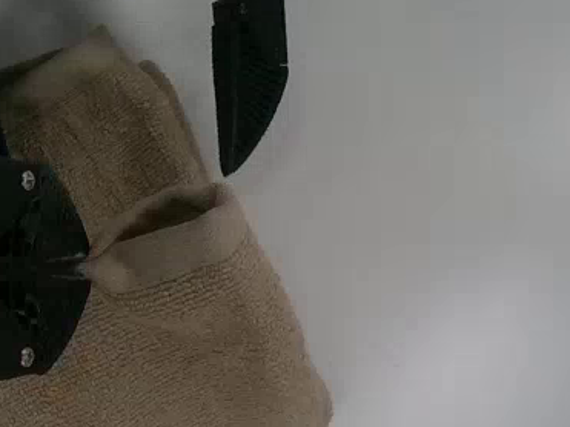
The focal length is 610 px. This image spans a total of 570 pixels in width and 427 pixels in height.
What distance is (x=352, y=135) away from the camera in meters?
0.39

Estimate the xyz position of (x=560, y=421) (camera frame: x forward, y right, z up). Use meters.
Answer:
(0.435, 0.205, -0.155)

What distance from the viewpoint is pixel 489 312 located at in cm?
42.0

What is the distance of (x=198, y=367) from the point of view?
29.9 centimetres

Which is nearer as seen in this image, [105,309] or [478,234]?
[105,309]

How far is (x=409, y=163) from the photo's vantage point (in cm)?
40.6

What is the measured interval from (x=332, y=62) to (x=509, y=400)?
10.28 inches

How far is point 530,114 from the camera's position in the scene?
0.47m

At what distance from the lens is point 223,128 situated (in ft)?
0.94

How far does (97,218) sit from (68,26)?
0.10 meters

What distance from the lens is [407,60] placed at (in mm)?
420

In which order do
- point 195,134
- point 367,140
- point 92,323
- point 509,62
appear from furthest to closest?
1. point 509,62
2. point 367,140
3. point 195,134
4. point 92,323

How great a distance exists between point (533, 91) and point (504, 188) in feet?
0.29

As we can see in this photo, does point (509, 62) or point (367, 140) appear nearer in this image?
point (367, 140)

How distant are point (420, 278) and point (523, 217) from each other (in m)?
0.11

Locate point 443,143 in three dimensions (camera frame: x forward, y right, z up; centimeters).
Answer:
(42.4, 10.9, 4.8)

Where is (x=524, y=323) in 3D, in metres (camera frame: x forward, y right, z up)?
(0.435, 0.175, -0.081)

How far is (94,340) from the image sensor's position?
0.28 m

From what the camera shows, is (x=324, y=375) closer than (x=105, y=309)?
No

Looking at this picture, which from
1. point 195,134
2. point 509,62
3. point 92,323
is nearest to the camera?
point 92,323

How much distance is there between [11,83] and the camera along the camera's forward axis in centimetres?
28.4

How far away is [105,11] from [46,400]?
195mm

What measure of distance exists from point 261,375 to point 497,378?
0.626 ft
